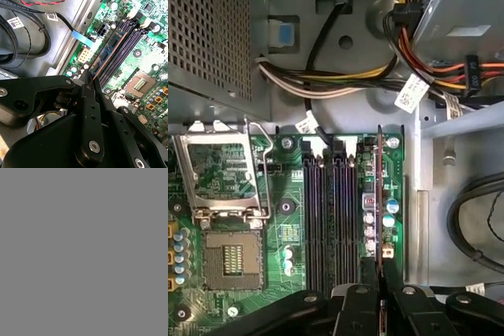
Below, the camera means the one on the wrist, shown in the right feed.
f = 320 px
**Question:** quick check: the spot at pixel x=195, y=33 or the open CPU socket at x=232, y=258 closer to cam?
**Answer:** The spot at pixel x=195, y=33

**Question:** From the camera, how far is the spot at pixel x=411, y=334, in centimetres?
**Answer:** 8.7 cm

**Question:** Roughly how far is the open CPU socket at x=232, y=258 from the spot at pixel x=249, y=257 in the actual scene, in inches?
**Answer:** 0.5 in

